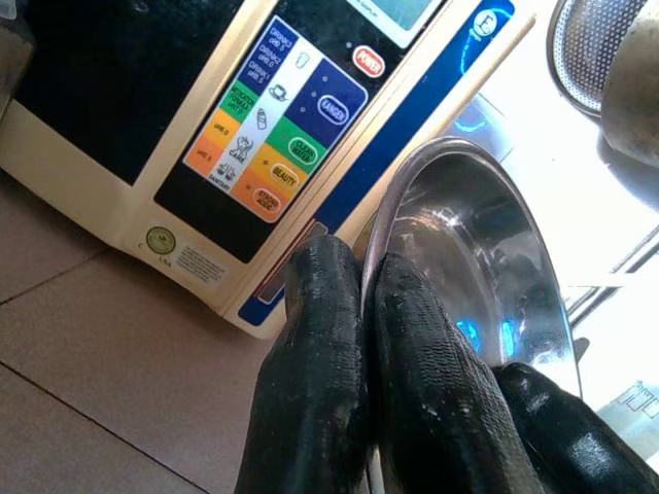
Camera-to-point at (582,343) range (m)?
Roughly 0.470 meters from the viewpoint.
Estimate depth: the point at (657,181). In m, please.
It's about 0.418 meters away.
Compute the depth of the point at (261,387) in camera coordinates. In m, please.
Somewhere near 0.063 meters.
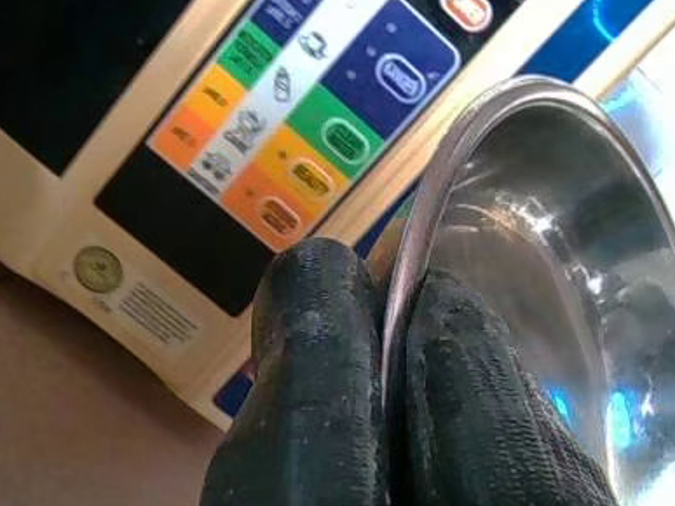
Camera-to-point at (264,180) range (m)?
Roughly 0.265 meters from the viewpoint.
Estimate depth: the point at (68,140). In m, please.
It's about 0.264 meters away.
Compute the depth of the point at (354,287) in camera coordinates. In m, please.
Somewhere near 0.086 meters.
